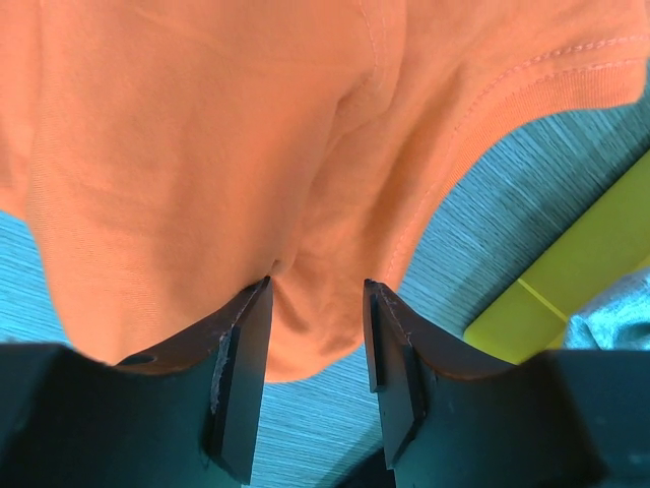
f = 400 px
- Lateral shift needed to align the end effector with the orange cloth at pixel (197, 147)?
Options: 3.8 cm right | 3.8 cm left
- 3.8 cm left
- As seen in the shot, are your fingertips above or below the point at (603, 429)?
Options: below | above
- above
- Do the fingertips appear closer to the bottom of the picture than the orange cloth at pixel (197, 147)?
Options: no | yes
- yes
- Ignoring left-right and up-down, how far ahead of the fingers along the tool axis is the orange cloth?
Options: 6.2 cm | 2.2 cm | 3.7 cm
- 2.2 cm
